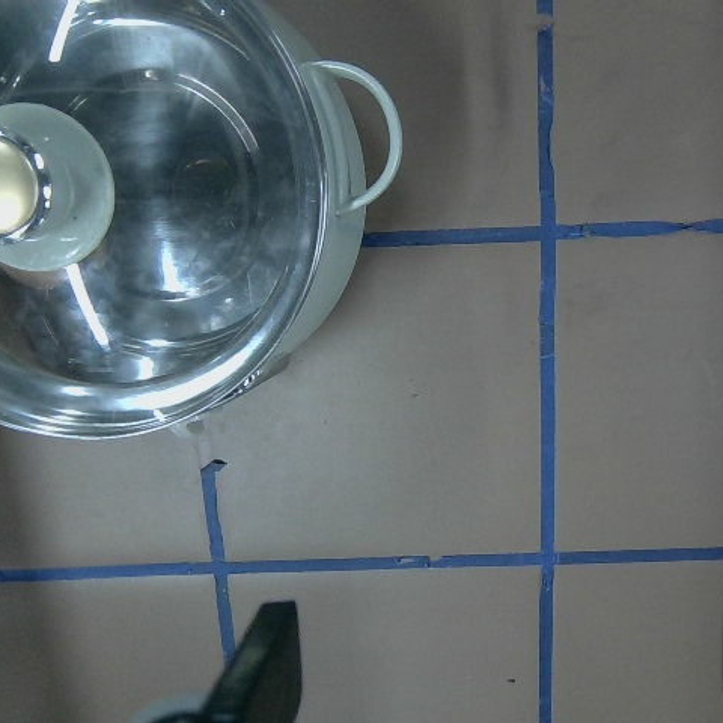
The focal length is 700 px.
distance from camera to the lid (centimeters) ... 42.6
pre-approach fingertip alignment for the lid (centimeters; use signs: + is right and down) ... (-19.9, -13.5)
